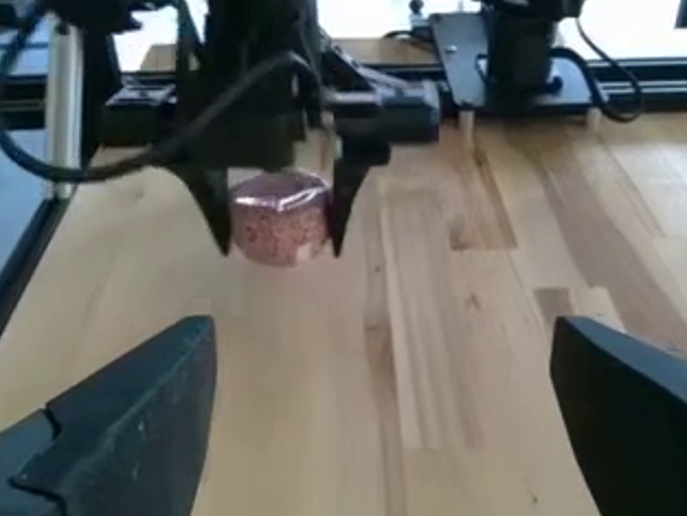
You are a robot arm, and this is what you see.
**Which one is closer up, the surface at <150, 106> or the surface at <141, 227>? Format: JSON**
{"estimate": "surface at <150, 106>"}

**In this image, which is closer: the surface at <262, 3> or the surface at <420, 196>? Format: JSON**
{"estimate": "surface at <262, 3>"}

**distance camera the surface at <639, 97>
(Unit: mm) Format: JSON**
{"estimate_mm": 603}

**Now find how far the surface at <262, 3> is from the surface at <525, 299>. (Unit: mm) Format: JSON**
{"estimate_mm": 231}

